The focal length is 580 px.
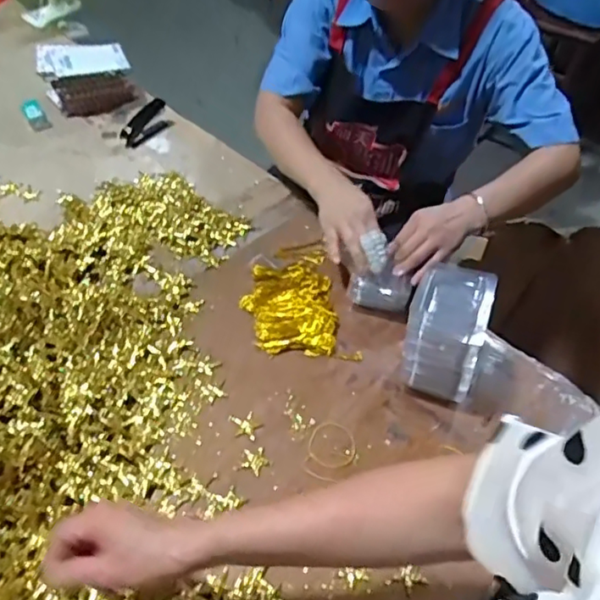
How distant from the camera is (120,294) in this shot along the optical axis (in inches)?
29.88

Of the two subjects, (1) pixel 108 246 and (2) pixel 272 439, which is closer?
(2) pixel 272 439

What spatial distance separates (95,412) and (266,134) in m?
0.51

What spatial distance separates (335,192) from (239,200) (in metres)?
0.20

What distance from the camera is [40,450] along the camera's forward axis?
57.2 centimetres

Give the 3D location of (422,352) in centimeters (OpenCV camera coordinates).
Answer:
(13.7, 5.9, 65.1)

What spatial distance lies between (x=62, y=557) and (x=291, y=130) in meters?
0.67

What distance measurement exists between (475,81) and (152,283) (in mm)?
591

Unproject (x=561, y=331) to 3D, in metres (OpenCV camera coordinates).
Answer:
(0.603, 0.073, 1.339)

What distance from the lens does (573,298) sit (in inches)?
48.96

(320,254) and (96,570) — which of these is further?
(320,254)

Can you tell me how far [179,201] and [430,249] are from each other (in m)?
0.40

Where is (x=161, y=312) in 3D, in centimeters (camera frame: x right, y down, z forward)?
(-18.1, 1.6, 75.7)

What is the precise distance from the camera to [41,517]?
55.4 cm

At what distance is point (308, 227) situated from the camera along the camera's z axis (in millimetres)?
892

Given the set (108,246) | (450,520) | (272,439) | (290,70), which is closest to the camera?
(450,520)

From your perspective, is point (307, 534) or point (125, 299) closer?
point (307, 534)

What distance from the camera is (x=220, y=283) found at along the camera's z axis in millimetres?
823

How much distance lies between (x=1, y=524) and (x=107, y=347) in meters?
0.23

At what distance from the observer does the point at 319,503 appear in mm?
430

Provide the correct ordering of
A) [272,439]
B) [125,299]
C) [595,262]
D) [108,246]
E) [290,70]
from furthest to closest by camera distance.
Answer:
[595,262] → [290,70] → [108,246] → [125,299] → [272,439]

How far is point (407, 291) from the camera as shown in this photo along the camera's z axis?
30.82 inches

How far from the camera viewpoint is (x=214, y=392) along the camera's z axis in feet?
2.29
